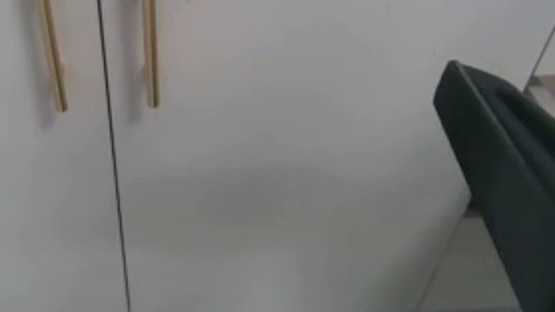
**Estimate depth: the point at column 56, row 135. [metres] Roughly is fine.**
0.58

**Not the pixel distance, the real one: how far is the point at column 348, row 27 from the point at column 92, row 99? [metres] Roughly is fine.**
0.23

**distance camera the point at column 142, row 109
[metres] Roughly is fine.**
0.58

**Less than 0.98m from the camera: is that where the point at column 258, row 93 is? Reply YES or NO.**
YES

**As seen in the photo, which lies farther from the camera: the point at column 396, row 133 or the point at column 348, row 27?**
point at column 396, row 133

**Find the depth of the point at column 92, row 99. [metres] Roughly is fine.**
0.55

